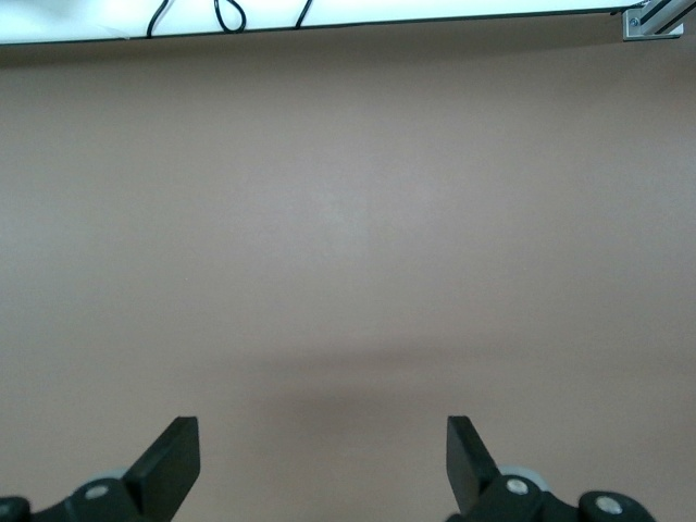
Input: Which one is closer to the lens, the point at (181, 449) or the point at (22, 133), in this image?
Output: The point at (181, 449)
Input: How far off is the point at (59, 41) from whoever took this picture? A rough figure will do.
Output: ~0.61 meters
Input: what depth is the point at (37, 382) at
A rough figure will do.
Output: ~0.62 meters
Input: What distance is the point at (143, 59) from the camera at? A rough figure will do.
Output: ~0.62 meters
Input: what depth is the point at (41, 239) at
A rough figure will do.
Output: ~0.62 meters
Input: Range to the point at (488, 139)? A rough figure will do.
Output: ~0.60 meters
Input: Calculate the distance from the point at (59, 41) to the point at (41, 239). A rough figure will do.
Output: ~0.29 meters
